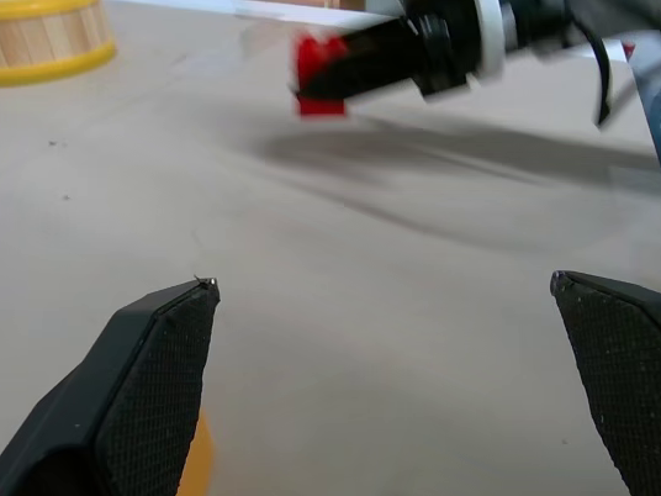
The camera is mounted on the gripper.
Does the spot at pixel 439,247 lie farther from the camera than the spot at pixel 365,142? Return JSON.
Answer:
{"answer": false}
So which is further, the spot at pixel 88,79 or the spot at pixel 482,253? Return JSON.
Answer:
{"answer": "spot at pixel 88,79"}
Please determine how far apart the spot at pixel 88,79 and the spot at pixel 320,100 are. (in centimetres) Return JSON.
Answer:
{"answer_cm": 25.8}
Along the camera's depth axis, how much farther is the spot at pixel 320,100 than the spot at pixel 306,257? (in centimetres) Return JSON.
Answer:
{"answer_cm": 5.2}
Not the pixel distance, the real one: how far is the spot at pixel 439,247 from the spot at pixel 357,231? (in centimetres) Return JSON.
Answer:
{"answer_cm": 4.3}
